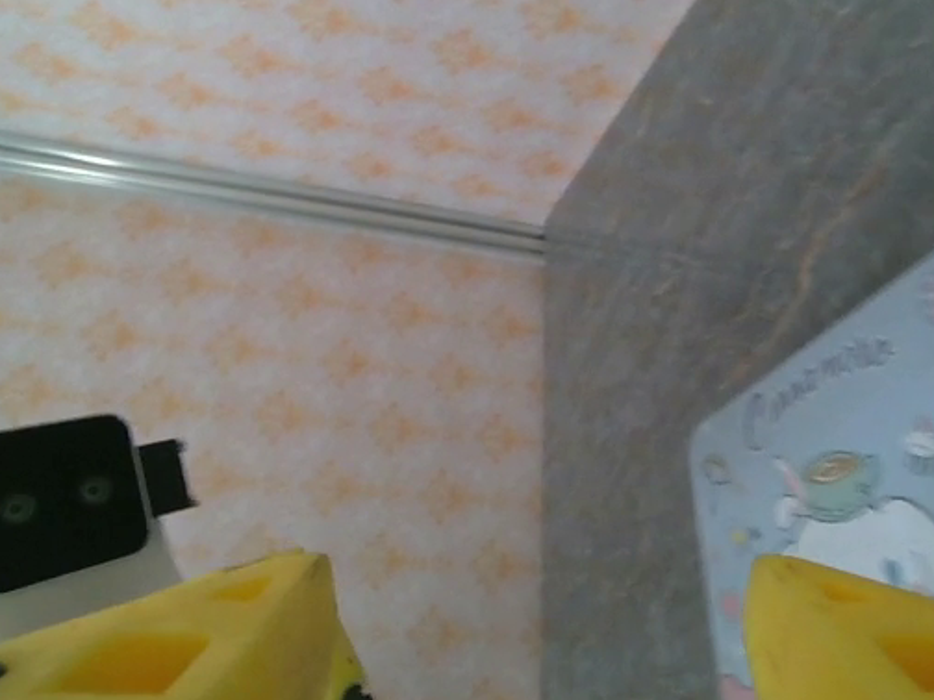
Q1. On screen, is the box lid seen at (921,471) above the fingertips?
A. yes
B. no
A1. A

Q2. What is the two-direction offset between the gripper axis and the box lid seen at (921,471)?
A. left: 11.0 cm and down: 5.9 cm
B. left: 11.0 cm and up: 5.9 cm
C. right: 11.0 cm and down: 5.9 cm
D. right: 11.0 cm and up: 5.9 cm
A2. C

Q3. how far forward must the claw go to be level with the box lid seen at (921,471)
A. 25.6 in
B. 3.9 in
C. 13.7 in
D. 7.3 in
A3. B

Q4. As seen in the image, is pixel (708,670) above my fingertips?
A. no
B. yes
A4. A

